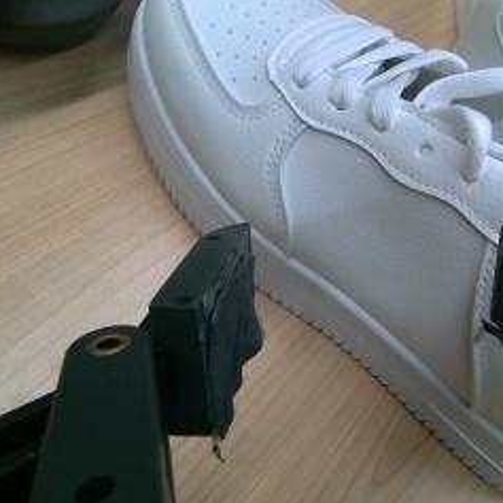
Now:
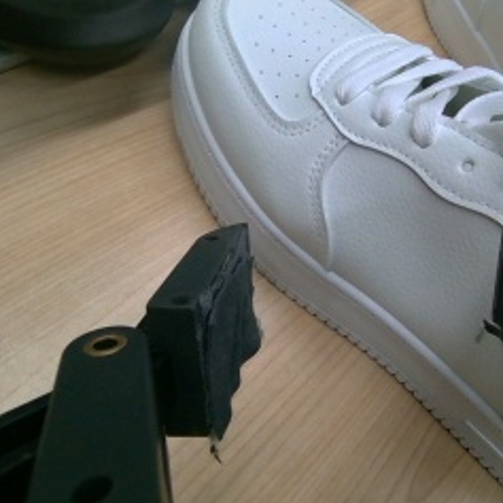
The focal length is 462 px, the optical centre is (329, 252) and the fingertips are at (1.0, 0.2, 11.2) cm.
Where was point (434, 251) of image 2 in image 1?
[393, 237]
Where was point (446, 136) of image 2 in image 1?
[404, 120]
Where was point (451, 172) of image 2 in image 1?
[408, 157]
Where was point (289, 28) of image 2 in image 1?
[247, 8]
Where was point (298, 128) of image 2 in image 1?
[256, 112]
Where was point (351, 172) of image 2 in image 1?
[310, 158]
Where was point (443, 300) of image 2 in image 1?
[404, 286]
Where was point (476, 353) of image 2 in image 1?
[436, 337]
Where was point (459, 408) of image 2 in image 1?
[423, 392]
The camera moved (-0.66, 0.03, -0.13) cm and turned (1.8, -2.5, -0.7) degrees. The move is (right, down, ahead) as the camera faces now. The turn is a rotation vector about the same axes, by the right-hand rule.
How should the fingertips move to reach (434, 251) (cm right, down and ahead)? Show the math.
In image 1: (393, 237)
Lens distortion: small
With the camera's turn undone = (393, 237) rotated by (-1.8, 2.5, 0.7) degrees = (414, 252)
Shift in x = 414 - 434 = -20 px
Pixels from centre = 414 - 329 = 85 px
Depth = (focal length · move right - pixels from centre · move ahead) / shift = (462 · (-0.66) - 85 · (-0.13)) / (-20) = (-304.92 - (-11.05)) / (-20) = -293.87 / (-20) = 14.7 cm
Right of the camera = (x - centre x) · depth / focal length = (434 - 329) · 14.7 / 462 = 3.3 cm
Down from the camera = (y - centre y) · depth / focal length = (251 - 252) · 14.7 / 462 = 0.0 cm
From the fingertips = (right, down, depth) - fingertips = (3.3, 0.0, 14.7) - (1.0, 0.2, 11.2) = (2.3, -0.2, 3.5) cm
Would closing now pinch that exact spot? no
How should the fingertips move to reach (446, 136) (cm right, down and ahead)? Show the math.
In image 1: (404, 120)
Lens distortion: small
With the camera's turn undone = (404, 120) rotated by (-1.8, 2.5, 0.7) degrees = (426, 136)
Shift in x = 426 - 446 = -20 px
Pixels from centre = 426 - 329 = 97 px
Depth = (focal length · move right - pixels from centre · move ahead) / shift = (462 · (-0.66) - 97 · (-0.13)) / (-20) = (-304.92 - (-12.61)) / (-20) = -292.31 / (-20) = 14.6 cm
Right of the camera = (x - centre x) · depth / focal length = (446 - 329) · 14.6 / 462 = 3.7 cm
Down from the camera = (y - centre y) · depth / focal length = (136 - 252) · 14.6 / 462 = -3.7 cm
From the fingertips = (right, down, depth) - fingertips = (3.7, -3.7, 14.6) - (1.0, 0.2, 11.2) = (2.7, -3.9, 3.4) cm
Would closing now pinch that exact spot? no
